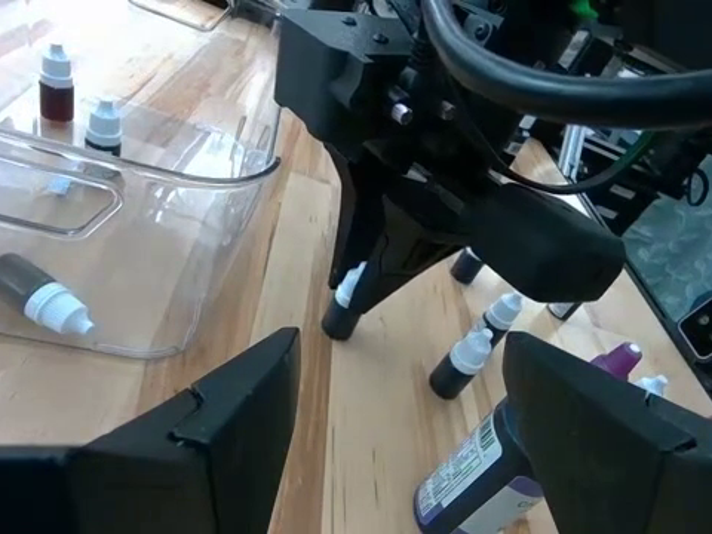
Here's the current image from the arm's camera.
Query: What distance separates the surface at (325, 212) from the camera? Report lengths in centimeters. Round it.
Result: 36
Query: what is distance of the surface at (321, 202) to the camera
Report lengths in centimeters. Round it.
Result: 37
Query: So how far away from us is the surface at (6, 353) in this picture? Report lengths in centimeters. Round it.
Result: 20
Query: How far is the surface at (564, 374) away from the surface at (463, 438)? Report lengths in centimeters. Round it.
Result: 19
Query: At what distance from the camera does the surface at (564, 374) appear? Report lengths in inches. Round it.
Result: 3
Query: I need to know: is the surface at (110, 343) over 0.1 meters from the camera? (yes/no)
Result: Yes.
